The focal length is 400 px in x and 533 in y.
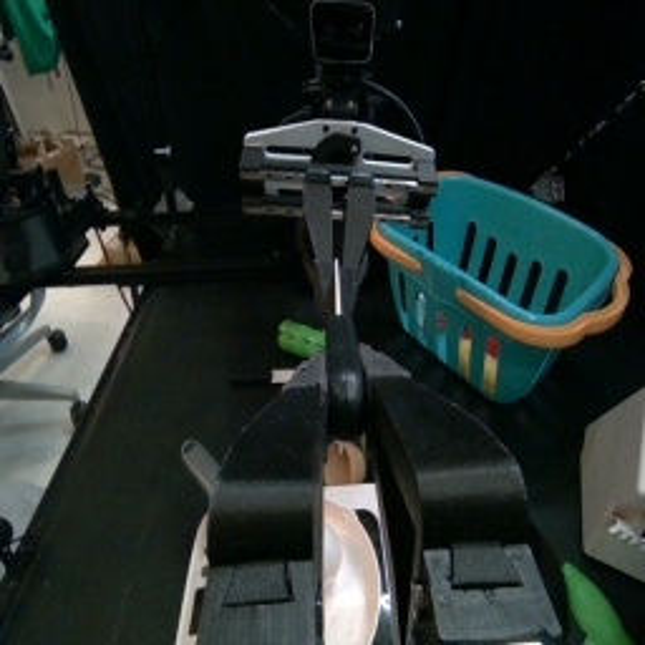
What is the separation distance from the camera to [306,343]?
497 mm
